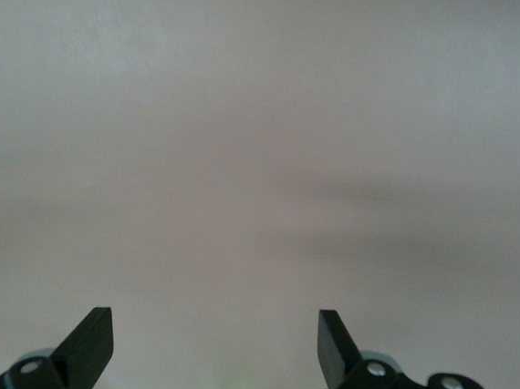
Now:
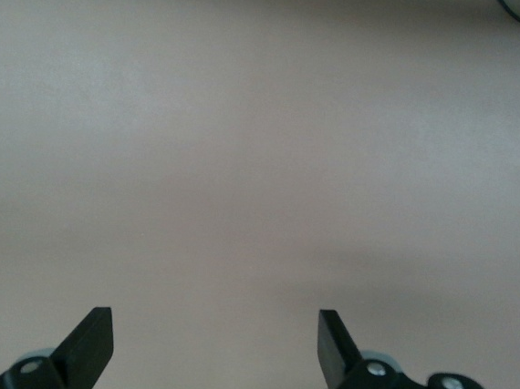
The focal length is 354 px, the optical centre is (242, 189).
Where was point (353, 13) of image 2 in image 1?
out of view
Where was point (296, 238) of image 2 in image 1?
[339, 183]
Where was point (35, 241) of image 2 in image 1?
[59, 200]
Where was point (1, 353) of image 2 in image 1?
[41, 310]
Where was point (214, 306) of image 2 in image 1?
[253, 259]
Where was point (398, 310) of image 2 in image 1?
[452, 256]
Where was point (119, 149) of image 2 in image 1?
[138, 94]
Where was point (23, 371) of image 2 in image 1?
on the gripper
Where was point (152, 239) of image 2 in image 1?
[182, 191]
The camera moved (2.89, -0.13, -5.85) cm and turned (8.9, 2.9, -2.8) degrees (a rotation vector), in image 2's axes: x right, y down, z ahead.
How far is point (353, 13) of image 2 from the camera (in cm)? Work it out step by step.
Match in image 1: out of view, so can't triangulate
Depth by eye ~ 57.1 cm
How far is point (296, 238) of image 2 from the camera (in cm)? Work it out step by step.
Match in image 1: (339, 183)
Lens distortion: small
With the camera's turn undone = (339, 183) rotated by (-8.9, -2.9, 2.8) degrees = (320, 242)
Shift in x = 320 - 296 = 24 px
Pixels from centre = 320 - 242 = 78 px
Depth = (focal length * move right - pixels from centre * move ahead) / shift = (354 * 2.89 - 78 * (-5.85)) / 24 = (1023.06 - (-456.3)) / 24 = 1479.36 / 24 = 61.6 cm
